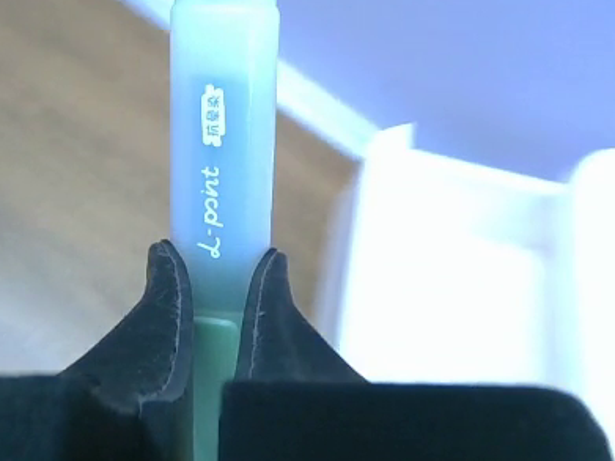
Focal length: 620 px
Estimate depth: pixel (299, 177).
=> 55.9 cm
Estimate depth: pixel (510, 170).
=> 55.2 cm
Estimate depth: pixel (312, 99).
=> 59.2 cm
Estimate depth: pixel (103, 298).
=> 47.9 cm
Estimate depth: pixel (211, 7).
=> 10.8 cm
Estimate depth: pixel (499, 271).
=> 38.4 cm
